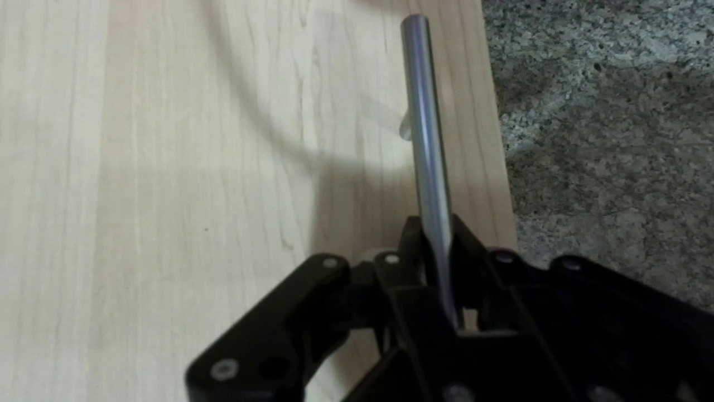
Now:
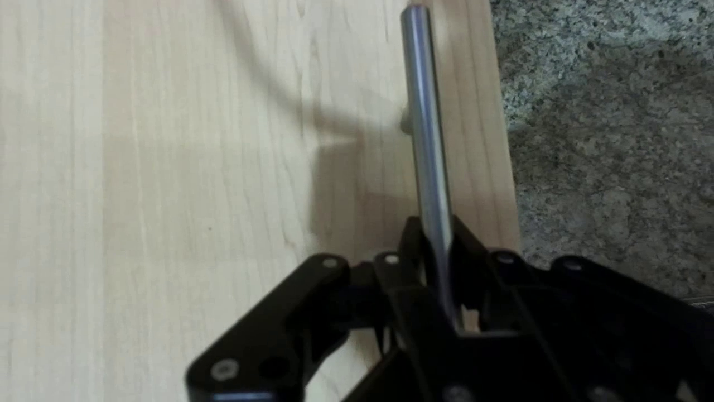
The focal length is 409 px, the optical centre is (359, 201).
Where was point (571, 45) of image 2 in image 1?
[578, 67]
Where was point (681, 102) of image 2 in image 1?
[693, 123]
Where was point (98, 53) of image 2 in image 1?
[102, 56]
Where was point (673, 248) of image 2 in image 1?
[692, 272]
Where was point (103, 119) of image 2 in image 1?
[103, 119]
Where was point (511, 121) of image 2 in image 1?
[519, 141]
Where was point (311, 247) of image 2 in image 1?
[309, 250]
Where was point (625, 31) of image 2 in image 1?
[631, 53]
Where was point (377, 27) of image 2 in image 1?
[379, 32]
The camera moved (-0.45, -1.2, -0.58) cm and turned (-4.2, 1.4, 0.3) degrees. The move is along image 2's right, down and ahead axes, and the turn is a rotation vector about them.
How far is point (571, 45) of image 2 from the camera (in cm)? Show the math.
Match in image 1: (578, 67)
Lens distortion: small
Corrected for the turn = (578, 67) rotated by (4.2, -1.4, -0.3) degrees = (570, 34)
Parallax in y = 34 - 45 = -11 px
Pixels from centre = 34 - 201 = -167 px
Depth = (focal length * move down - pixels from centre * move ahead) / parallax = (409 * (-1.2) - (-167) * (-0.58)) / (-11) = (-490.8 - 96.86) / (-11) = -587.66 / (-11) = 53.4 cm
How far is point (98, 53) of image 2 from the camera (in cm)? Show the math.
Match in image 1: (102, 56)
Lens distortion: small
Corrected for the turn = (102, 56) rotated by (4.2, -1.4, -0.3) degrees = (79, 20)
Parallax in y = 20 - 53 = -33 px
Pixels from centre = 20 - 201 = -181 px
Depth = (focal length * move down - pixels from centre * move ahead) / parallax = (409 * (-1.2) - (-181) * (-0.58)) / (-33) = (-490.8 - 104.98) / (-33) = -595.78 / (-33) = 18.1 cm
